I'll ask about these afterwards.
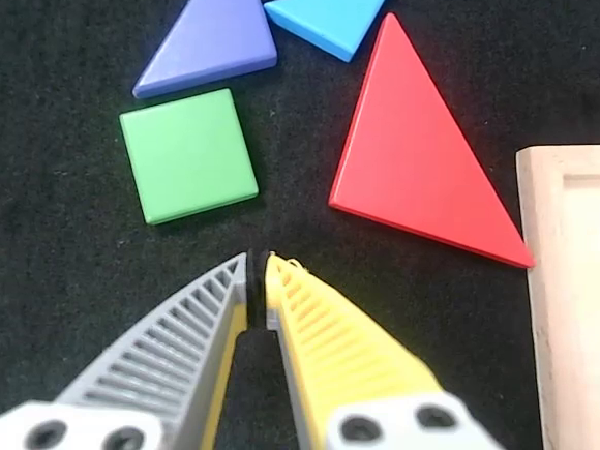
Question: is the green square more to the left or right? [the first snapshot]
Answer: left

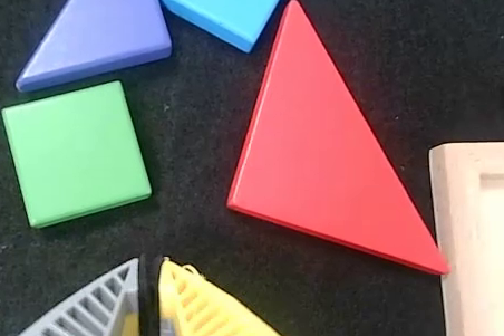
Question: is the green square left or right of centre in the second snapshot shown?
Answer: left

